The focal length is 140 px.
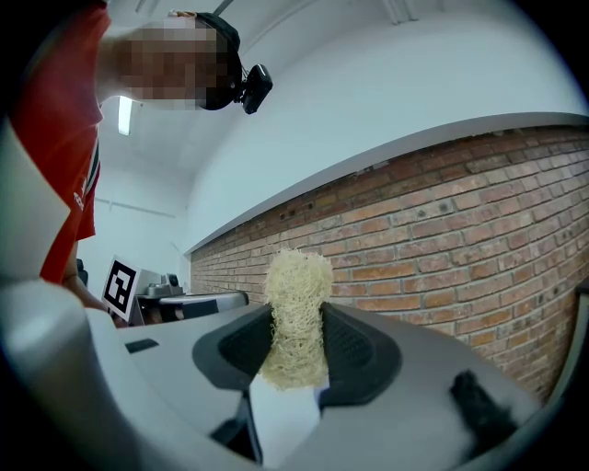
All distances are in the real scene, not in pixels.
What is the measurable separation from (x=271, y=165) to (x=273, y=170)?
0.05 metres

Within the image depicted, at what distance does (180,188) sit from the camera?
2295 mm

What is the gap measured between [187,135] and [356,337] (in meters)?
2.95

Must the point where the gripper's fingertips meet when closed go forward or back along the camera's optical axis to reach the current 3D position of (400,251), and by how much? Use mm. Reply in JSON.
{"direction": "forward", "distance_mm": 320}

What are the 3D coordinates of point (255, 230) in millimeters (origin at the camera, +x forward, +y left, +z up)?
(984, 291, 37)

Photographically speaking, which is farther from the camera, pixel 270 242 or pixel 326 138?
pixel 270 242

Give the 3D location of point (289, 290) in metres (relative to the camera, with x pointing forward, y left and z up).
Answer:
(0.096, 0.004, -0.039)

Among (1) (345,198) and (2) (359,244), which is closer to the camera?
(2) (359,244)

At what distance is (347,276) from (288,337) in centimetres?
50.1

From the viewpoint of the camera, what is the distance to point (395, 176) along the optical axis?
0.47m

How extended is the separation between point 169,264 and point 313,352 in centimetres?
290.3

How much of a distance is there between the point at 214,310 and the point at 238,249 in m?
1.03

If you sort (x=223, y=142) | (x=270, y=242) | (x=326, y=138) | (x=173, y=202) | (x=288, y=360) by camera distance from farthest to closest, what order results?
(x=173, y=202) > (x=223, y=142) > (x=270, y=242) > (x=326, y=138) > (x=288, y=360)

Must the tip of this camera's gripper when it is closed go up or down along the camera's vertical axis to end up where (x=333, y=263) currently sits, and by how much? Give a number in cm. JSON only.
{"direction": "down", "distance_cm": 6.8}

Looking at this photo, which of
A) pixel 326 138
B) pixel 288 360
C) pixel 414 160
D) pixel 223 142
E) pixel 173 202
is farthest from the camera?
pixel 173 202

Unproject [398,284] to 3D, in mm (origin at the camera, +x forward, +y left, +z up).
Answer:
(412, -363, -174)

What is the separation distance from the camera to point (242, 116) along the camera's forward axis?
134.5cm

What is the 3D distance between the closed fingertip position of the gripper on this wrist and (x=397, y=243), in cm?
50.2

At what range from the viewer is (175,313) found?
4.71 inches

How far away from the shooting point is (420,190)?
0.40 m

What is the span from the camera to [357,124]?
17.82 inches

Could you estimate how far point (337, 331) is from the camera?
0.257 feet

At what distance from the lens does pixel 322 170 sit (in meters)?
0.53

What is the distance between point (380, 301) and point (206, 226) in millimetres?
1540

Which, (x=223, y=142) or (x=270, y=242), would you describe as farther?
(x=223, y=142)

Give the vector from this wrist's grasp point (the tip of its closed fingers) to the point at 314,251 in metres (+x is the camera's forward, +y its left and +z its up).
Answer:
(0.546, -0.096, -0.023)

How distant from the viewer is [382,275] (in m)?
0.45
